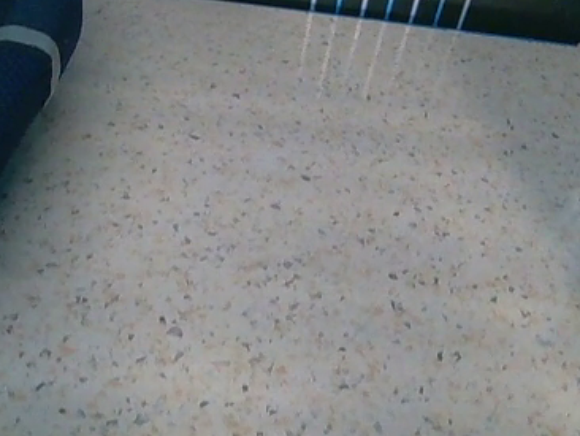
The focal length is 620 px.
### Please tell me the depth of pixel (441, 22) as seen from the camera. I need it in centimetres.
47.4 cm

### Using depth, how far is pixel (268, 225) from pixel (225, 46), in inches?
6.2 in

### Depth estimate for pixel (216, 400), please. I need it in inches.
7.6 in

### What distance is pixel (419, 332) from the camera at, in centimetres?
23.0 cm

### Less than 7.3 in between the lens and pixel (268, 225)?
no

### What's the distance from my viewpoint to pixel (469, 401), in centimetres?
21.0 cm

